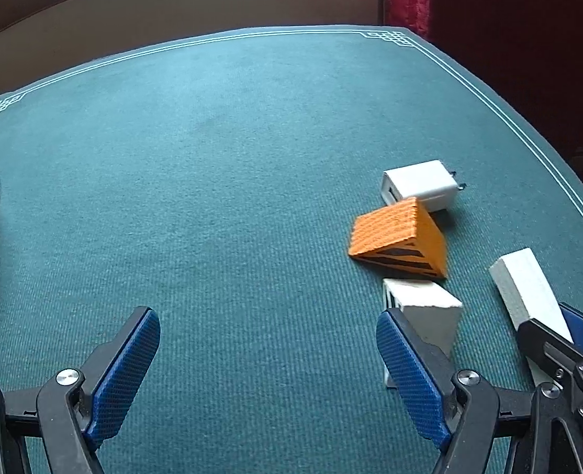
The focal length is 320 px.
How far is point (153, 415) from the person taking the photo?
0.121 metres

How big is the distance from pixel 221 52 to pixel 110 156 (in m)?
0.223

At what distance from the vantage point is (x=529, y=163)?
0.239 meters

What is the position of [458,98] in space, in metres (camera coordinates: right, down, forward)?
(0.192, -0.152, 0.304)

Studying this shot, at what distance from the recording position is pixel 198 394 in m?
0.129

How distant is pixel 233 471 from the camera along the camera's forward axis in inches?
4.26

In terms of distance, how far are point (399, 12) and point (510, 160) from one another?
448mm

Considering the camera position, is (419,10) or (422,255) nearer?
(422,255)

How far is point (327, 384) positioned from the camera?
0.441ft

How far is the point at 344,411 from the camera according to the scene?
0.127 meters

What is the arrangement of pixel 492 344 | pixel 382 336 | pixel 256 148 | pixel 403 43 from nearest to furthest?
pixel 382 336
pixel 492 344
pixel 256 148
pixel 403 43

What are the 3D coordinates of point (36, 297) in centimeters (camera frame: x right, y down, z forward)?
(-15.5, 4.0, 15.0)

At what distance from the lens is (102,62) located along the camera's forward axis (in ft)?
1.235

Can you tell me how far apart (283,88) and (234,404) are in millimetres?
278

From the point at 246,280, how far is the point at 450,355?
0.374 ft

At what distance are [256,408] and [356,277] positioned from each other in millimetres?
84

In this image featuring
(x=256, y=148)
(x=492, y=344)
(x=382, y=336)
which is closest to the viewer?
(x=382, y=336)

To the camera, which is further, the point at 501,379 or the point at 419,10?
the point at 419,10

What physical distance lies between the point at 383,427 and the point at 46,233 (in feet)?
0.783

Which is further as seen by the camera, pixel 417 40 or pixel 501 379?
pixel 417 40

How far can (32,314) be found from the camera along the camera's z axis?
0.143 m

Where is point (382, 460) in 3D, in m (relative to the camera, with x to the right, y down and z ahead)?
(0.042, 0.097, 0.112)

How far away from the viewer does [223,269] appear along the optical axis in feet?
0.558
